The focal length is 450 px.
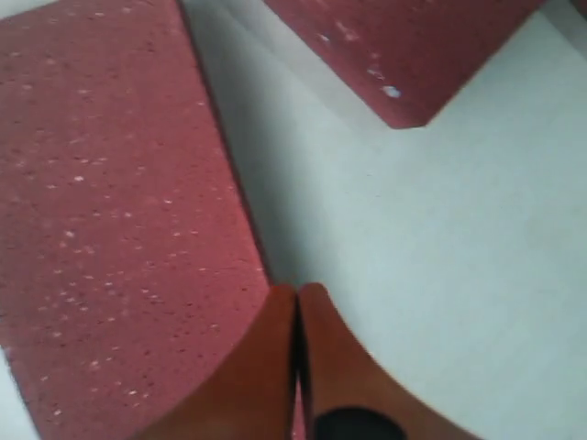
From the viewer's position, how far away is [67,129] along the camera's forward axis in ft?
0.610

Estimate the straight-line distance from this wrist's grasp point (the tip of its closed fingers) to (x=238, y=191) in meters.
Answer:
0.090

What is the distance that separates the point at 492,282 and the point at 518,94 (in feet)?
0.364

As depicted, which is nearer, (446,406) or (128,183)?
(128,183)

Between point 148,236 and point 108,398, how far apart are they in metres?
0.072

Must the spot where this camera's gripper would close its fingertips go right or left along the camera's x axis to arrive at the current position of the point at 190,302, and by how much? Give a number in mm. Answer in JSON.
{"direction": "left", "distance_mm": 46}

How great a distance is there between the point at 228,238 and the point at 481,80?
0.171 m

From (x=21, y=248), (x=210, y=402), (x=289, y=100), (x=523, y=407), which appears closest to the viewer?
(x=210, y=402)

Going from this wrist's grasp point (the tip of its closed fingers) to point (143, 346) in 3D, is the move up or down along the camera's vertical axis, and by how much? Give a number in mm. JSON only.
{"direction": "down", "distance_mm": 31}

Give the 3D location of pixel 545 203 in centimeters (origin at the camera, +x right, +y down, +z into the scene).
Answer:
(15.0, 0.2, 27.0)

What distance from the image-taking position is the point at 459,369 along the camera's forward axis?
276mm

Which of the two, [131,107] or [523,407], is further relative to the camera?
[523,407]

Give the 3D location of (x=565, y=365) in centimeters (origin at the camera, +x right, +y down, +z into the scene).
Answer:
(17.0, 10.3, 28.4)

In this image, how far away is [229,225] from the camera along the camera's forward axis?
19.5 centimetres

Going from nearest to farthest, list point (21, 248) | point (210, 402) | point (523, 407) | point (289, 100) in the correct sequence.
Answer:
point (210, 402), point (21, 248), point (289, 100), point (523, 407)

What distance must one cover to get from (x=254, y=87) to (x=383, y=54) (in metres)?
0.076

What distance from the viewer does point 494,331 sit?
27.6 cm

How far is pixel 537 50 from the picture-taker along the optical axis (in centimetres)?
25.9

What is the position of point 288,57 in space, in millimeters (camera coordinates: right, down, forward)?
(-2, -77, 247)

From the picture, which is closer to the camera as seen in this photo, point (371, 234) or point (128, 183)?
point (128, 183)

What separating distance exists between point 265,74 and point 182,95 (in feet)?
0.229

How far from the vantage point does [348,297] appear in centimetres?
26.5

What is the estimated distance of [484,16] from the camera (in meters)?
0.204

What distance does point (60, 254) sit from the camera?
188 mm

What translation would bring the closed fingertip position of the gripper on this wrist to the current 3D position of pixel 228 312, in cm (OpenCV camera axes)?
(-2.9, 1.7, 7.8)

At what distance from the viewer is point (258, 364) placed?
79mm

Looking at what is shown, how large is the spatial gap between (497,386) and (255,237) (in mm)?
191
